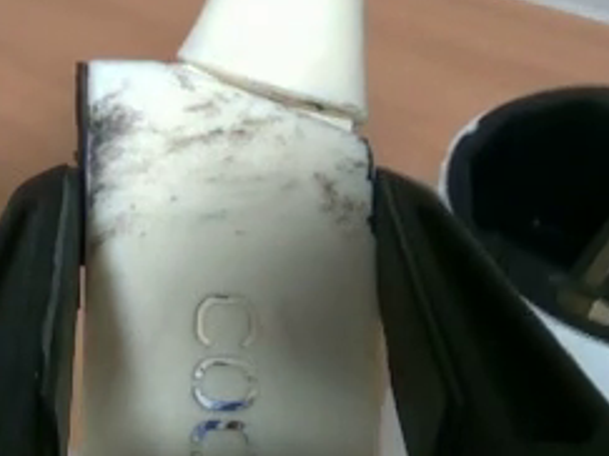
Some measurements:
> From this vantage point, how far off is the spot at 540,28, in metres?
0.768 metres
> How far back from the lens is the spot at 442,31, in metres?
0.755 metres
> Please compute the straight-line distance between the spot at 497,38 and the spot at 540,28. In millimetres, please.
43 millimetres
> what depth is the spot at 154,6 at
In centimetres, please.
84.2 centimetres
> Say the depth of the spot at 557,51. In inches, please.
29.6 inches
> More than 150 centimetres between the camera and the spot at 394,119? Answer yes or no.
no
